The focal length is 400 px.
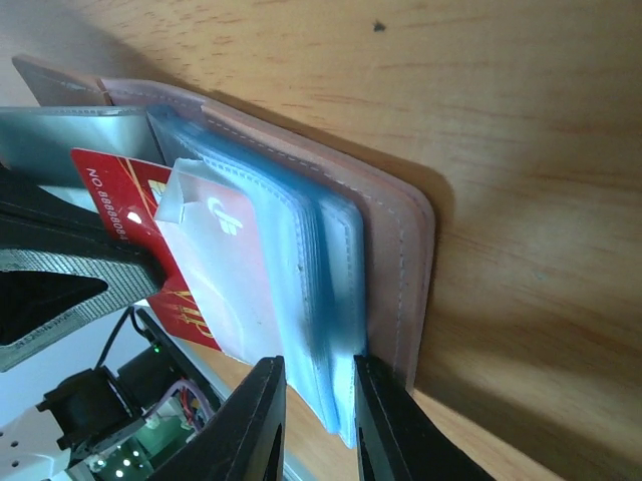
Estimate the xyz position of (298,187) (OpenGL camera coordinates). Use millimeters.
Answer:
(-3, 9, -70)

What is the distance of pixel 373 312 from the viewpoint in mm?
79

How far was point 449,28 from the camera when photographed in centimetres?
4.2

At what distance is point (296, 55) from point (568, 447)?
77 mm

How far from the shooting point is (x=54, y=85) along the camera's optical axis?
12.5 cm

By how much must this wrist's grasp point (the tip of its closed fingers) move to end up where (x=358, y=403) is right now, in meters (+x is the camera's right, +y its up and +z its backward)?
(0.008, -0.003, 0.008)

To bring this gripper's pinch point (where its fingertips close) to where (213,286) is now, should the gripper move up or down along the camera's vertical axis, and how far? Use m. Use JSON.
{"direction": "up", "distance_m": 0.020}

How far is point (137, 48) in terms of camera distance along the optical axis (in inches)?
4.05

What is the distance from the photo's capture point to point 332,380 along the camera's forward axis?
0.101m

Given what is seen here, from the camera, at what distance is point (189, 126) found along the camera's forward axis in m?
0.092

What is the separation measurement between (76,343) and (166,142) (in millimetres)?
779

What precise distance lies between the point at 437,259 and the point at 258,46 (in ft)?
0.152

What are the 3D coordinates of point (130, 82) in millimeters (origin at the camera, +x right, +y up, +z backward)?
(-48, 40, -100)

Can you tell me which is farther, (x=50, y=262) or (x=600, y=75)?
(x=50, y=262)

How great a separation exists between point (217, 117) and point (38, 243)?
0.067 meters

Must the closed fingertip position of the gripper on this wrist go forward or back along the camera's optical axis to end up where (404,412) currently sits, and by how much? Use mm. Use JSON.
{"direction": "back", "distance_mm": 30}

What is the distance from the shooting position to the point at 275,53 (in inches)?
2.53

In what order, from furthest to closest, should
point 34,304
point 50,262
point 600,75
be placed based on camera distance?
point 34,304 > point 50,262 > point 600,75

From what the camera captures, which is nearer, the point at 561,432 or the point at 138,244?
the point at 561,432

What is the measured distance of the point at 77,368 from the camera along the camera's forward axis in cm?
72.9

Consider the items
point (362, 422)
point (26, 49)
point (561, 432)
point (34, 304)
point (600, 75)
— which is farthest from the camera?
point (26, 49)

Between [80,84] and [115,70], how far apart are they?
0.014 m

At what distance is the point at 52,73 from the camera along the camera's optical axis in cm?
11.9

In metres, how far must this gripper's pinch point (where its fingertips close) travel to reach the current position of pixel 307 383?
0.013

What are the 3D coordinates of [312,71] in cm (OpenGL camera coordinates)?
(-0.1, 2.5, -6.0)

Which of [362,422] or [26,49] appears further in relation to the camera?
[26,49]

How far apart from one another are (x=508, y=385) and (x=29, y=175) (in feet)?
0.497
